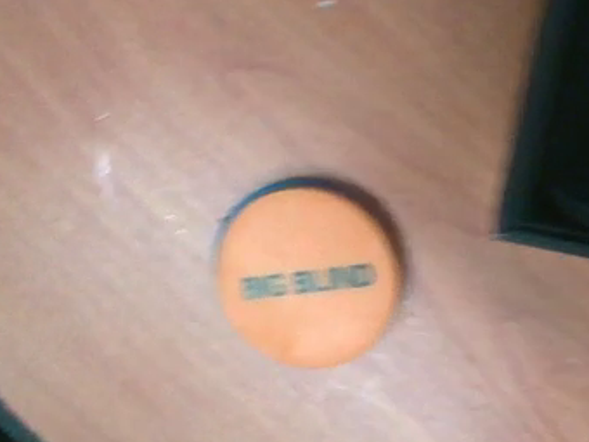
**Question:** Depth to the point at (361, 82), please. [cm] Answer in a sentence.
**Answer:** The point at (361, 82) sits 17.0 centimetres from the camera.

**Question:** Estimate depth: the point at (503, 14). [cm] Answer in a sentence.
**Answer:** The point at (503, 14) is at a depth of 15.7 centimetres.

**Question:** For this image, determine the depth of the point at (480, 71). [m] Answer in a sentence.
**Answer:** The camera sees the point at (480, 71) at a depth of 0.161 metres.

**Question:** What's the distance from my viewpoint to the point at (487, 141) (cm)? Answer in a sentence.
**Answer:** The distance between the lens and the point at (487, 141) is 16.4 centimetres.

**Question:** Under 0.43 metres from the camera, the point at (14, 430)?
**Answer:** Yes.

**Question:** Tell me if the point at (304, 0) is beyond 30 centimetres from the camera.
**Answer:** No.

